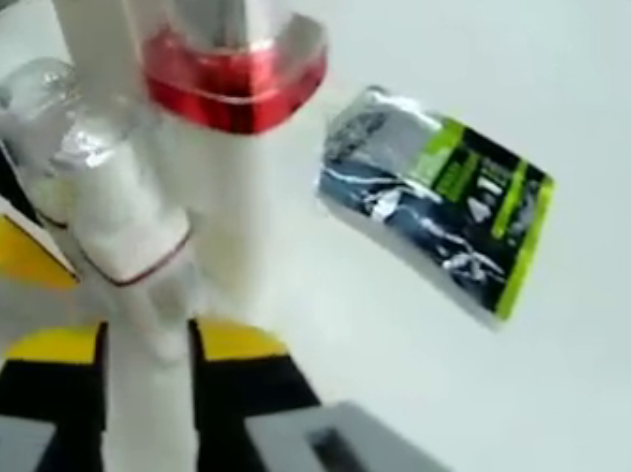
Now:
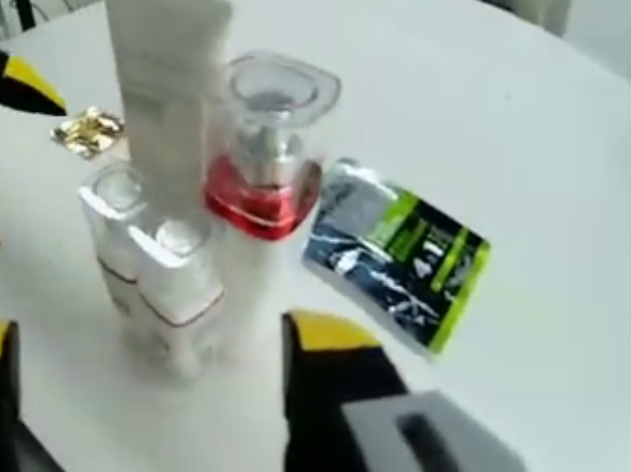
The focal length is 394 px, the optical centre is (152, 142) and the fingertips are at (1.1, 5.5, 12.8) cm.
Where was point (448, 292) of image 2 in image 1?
[512, 240]
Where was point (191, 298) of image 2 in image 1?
[133, 236]
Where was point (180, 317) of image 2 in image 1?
[124, 270]
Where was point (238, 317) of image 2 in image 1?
[232, 270]
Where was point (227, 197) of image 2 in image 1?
[172, 73]
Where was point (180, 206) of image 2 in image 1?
[104, 100]
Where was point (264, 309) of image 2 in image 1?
[268, 256]
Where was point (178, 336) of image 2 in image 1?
[134, 300]
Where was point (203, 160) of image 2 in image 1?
[134, 31]
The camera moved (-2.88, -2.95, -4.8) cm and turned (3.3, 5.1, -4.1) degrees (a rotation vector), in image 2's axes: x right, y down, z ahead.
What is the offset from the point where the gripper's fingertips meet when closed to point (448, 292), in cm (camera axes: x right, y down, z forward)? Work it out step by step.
Match in image 1: (512, 240)
Lens distortion: too large to triangulate
Depth by eye ≈ 19.8 cm
Right of the camera ≈ 20.2 cm
Down from the camera ≈ 10.3 cm
Offset = (right, down, depth) − fingertips = (20.2, 10.3, 19.8) − (1.1, 5.5, 12.8) = (19.1, 4.8, 7.0) cm
Between the fingers? no
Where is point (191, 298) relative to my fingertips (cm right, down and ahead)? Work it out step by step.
Match in image 1: (133, 236)
Lens distortion: small
With the camera's turn undone = (133, 236) rotated by (-3.3, -5.1, 4.1) degrees = (89, 258)
Shift in x = 89 − 191 = -102 px
Pixels from centre = 89 − 152 = -63 px
Depth = (focal length × move right − pixels from centre × move ahead) ÷ shift = (394 × (-2.88) − (-63) × (-4.8)) ÷ (-102) = (-1134.72 − 302.4) ÷ (-102) = -1437.12 ÷ (-102) = 14.1 cm
Right of the camera ≈ 1.5 cm
Down from the camera ≈ 5.9 cm
Offset = (right, down, depth) − fingertips = (1.5, 5.9, 14.1) − (1.1, 5.5, 12.8) = (0.4, 0.4, 1.3) cm
Between the fingers? maybe
